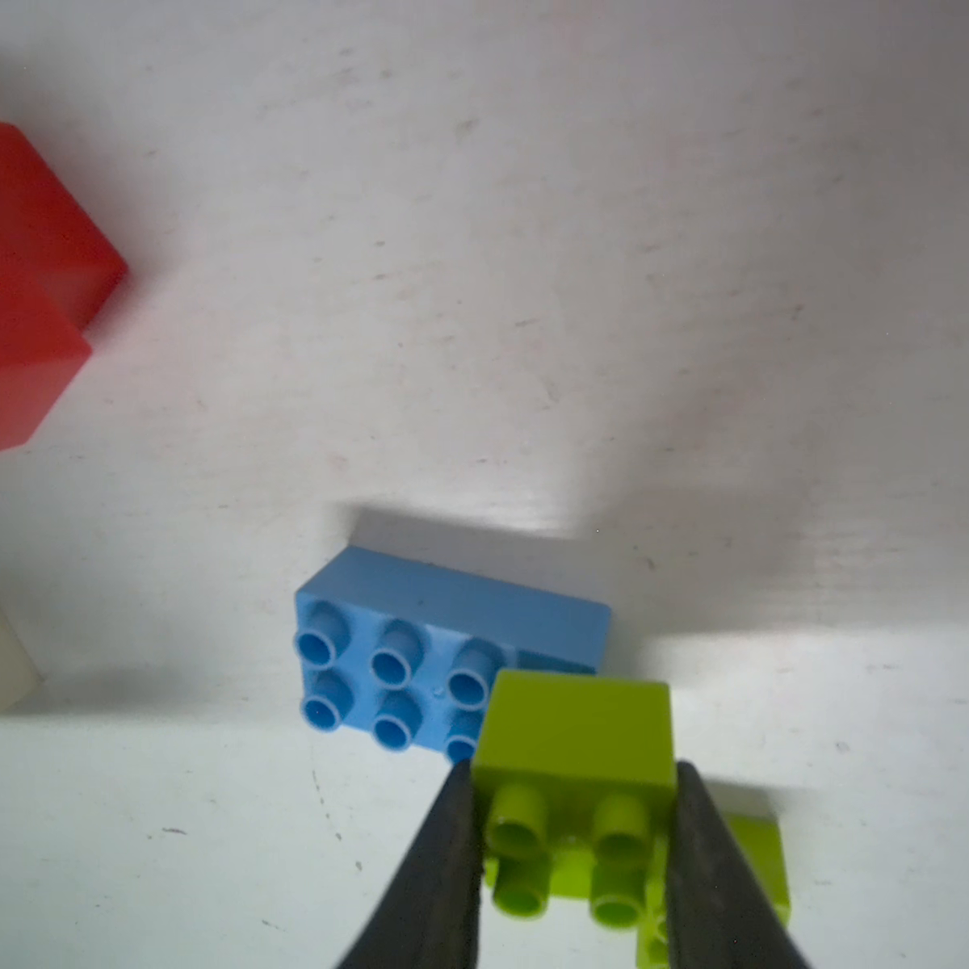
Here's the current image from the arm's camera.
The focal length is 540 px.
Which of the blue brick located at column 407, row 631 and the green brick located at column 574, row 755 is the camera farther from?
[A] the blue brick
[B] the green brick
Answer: [A]
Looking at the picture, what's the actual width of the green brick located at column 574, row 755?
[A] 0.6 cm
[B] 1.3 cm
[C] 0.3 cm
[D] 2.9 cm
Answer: [D]
